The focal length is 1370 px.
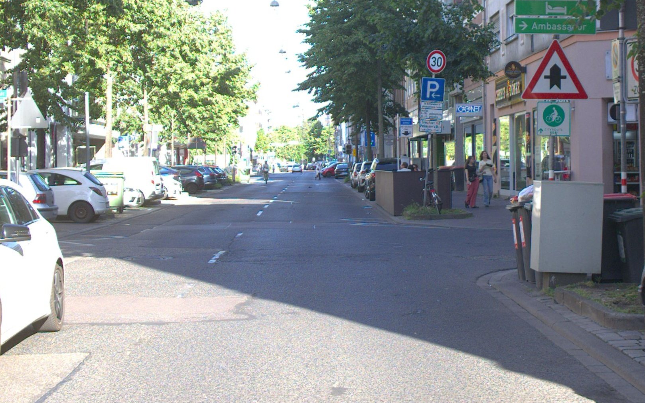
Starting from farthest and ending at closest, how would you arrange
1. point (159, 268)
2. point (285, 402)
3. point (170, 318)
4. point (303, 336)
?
1. point (159, 268)
2. point (170, 318)
3. point (303, 336)
4. point (285, 402)

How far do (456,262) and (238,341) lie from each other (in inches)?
366

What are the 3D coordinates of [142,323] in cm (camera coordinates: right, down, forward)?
(-172, 116, 1310)

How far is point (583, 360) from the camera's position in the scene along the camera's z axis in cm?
1081

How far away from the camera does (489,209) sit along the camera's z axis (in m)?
38.2

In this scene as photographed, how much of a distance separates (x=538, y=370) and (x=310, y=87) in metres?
65.9

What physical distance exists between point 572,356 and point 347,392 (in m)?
2.65

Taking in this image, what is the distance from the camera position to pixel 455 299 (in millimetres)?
15347

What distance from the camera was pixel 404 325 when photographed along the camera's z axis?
42.4 feet

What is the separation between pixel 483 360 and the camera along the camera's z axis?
1079cm

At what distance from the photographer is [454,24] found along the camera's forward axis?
35516 mm

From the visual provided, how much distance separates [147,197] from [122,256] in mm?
25147

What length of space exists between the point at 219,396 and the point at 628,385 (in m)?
2.94

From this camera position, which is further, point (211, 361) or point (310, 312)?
point (310, 312)

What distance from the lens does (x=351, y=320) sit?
13362 mm

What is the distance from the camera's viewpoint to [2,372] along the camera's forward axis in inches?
389

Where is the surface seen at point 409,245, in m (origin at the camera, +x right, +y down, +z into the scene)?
(1.56, 0.80, 24.69)

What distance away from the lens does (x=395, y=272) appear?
1880 cm

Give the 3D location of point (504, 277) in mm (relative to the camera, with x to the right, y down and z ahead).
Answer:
(2470, 1019, 18517)

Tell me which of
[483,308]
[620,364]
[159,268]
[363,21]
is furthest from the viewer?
[363,21]

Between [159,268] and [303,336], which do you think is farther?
[159,268]

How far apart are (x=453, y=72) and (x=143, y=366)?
1095 inches

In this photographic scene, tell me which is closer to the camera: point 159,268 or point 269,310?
point 269,310
